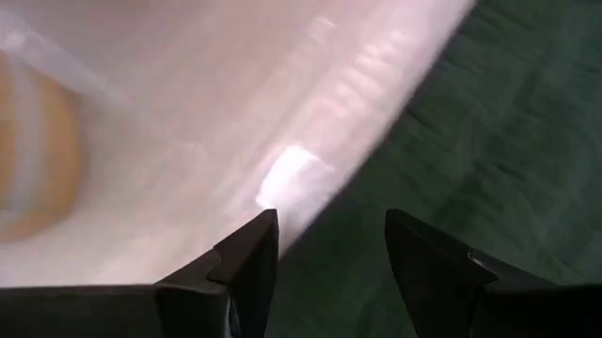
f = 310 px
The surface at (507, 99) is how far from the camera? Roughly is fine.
14cm

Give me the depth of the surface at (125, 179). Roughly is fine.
13cm

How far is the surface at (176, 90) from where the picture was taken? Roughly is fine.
13cm

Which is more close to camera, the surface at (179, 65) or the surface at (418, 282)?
the surface at (418, 282)

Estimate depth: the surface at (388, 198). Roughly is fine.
13cm

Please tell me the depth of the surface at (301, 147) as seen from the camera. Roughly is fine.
13cm

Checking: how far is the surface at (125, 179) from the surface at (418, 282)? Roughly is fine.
12cm

